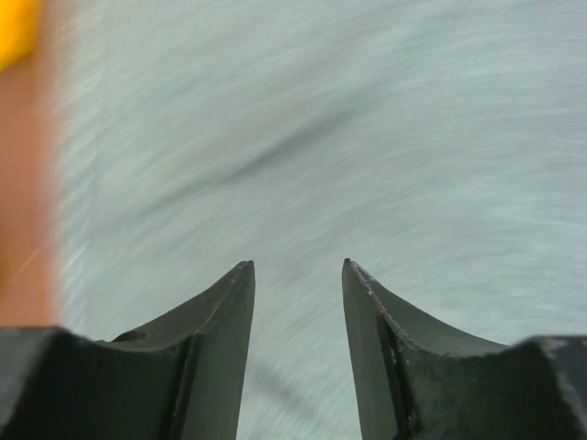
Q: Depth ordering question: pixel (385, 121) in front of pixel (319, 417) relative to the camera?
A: yes
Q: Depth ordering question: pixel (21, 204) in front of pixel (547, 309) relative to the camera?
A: no
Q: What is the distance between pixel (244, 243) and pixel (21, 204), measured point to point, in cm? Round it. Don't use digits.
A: twenty-one centimetres
